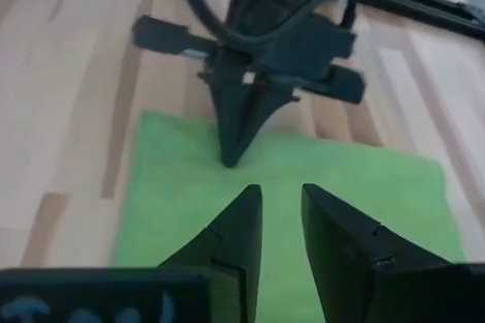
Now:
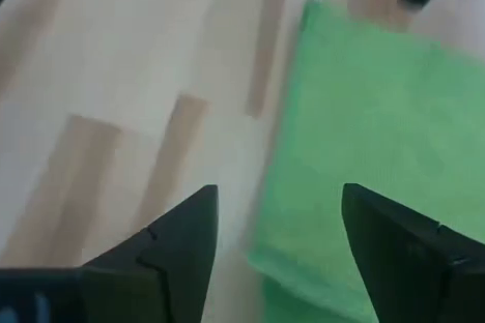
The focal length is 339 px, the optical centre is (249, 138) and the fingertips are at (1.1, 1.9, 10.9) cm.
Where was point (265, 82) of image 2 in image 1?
[116, 173]
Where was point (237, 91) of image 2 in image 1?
[93, 183]
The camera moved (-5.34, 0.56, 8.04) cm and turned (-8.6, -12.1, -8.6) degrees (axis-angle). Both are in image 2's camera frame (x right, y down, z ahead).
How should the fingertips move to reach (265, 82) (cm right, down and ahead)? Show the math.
Same point in image 1: (116, 173)
Lens distortion: small
With the camera's turn undone = (116, 173) rotated by (8.6, 12.1, 8.6) degrees = (193, 108)
Parallax in x = 193 - 265 = -72 px
Pixels from centre = 193 - 249 = -56 px
Depth = (focal length · move right - pixels from centre · move ahead) / parallax = (339 · (-5.34) - (-56) · 8.04) / (-72) = (-1810.26 - (-450.24)) / (-72) = -1360.02 / (-72) = 18.9 cm
Right of the camera = (x - centre x) · depth / focal length = (265 - 249) · 18.9 / 339 = 0.9 cm
Down from the camera = (y - centre y) · depth / focal length = (82 - 138) · 18.9 / 339 = -3.1 cm
From the fingertips = (right, down, depth) - fingertips = (0.9, -3.1, 18.9) - (1.1, 1.9, 10.9) = (-0.2, -5.0, 8.0) cm
Would the fingertips close on that exact spot? no
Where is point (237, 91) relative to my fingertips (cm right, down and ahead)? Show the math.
Same point in image 1: (93, 183)
Lens distortion: small
With the camera's turn undone = (93, 183) rotated by (8.6, 12.1, 8.6) degrees = (173, 114)
Parallax in x = 173 - 237 = -64 px
Pixels from centre = 173 - 249 = -76 px
Depth = (focal length · move right - pixels from centre · move ahead) / parallax = (339 · (-5.34) - (-76) · 8.04) / (-64) = (-1810.26 - (-611.04)) / (-64) = -1199.22 / (-64) = 18.7 cm
Right of the camera = (x - centre x) · depth / focal length = (237 - 249) · 18.7 / 339 = -0.7 cm
Down from the camera = (y - centre y) · depth / focal length = (91 - 138) · 18.7 / 339 = -2.6 cm
From the fingertips = (right, down, depth) - fingertips = (-0.7, -2.6, 18.7) - (1.1, 1.9, 10.9) = (-1.8, -4.5, 7.8) cm
Would the fingertips close on that exact spot? no
